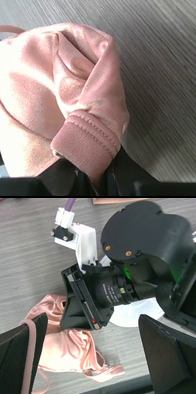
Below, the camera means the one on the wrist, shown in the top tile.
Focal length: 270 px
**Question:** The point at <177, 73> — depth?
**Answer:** Looks like 0.125 metres.

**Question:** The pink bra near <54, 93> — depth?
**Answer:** Looks like 0.132 metres.

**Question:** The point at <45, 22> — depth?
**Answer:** Looks like 0.242 metres.

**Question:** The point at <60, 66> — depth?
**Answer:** Looks like 0.122 metres.

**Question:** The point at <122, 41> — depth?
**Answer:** Looks like 0.154 metres.

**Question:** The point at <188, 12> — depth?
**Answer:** Looks like 0.112 metres.

